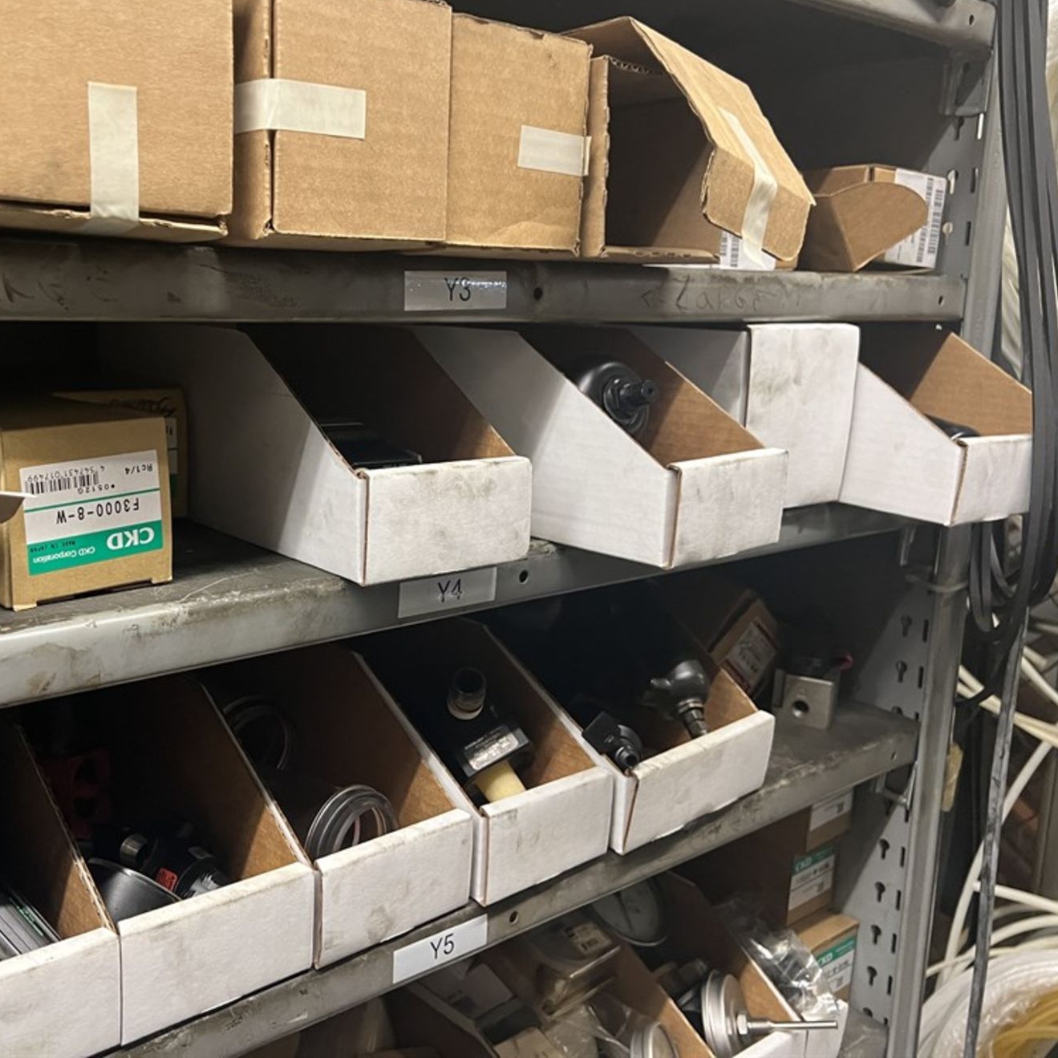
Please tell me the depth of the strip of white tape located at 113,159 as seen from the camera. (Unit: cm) 60.7 centimeters
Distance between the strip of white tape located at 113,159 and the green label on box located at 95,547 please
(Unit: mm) 200 millimeters
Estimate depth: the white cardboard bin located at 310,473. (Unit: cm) 76.1 centimeters
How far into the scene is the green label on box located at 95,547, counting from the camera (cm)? 71.0 centimeters
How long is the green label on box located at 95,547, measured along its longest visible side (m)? 0.067 meters
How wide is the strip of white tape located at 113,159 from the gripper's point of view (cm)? 2.2 centimeters
